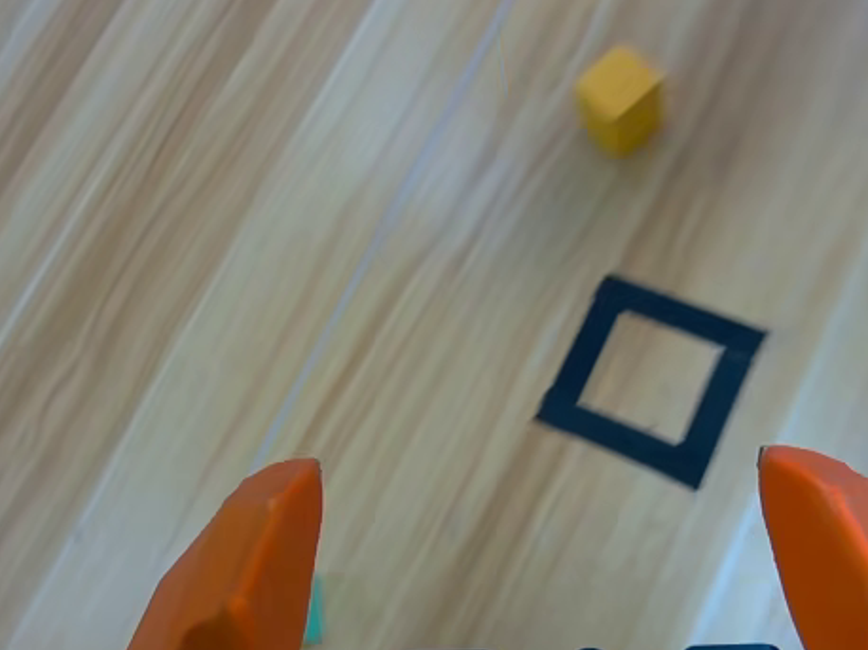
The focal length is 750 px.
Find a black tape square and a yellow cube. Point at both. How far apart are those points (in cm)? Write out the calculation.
Black tape square: at (578, 351), depth ≈ 44.7 cm
Yellow cube: at (618, 99), depth ≈ 43.5 cm
Difference across the image ≈ 14.9 cm
Depth difference = 44.7 - 43.5 = 1.2 cm
Distance = √(difference across the image² + depth difference²) = √(14.9² + 1.2²) = 14.9 cm
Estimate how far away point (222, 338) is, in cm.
51.0
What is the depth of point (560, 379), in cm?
44.5
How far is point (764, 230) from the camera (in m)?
0.438
